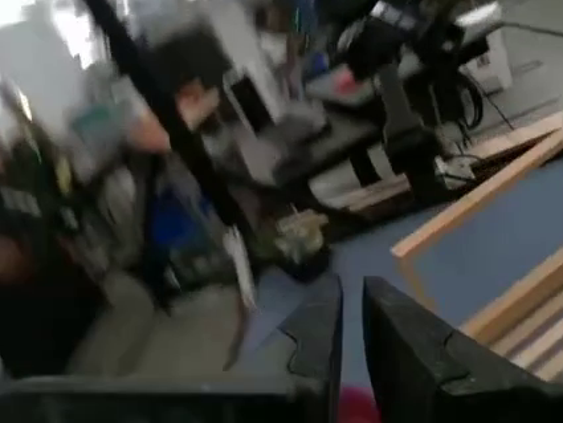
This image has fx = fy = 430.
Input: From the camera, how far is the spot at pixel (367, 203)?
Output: 880 mm
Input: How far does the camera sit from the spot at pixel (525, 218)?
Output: 627 mm
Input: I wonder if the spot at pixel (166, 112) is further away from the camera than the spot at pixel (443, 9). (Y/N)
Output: Y
